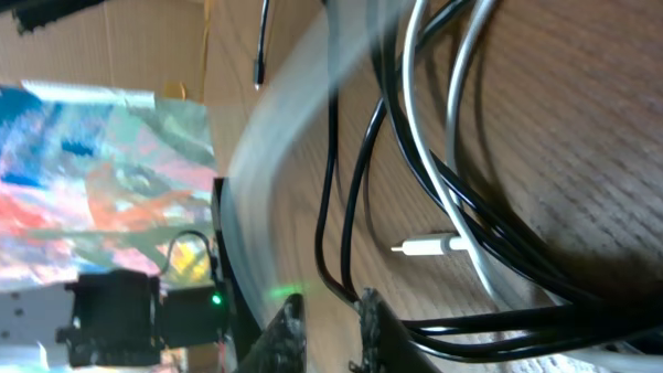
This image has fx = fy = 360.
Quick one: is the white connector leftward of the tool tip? No
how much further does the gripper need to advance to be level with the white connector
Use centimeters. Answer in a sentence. The white connector is 3.9 cm ahead.
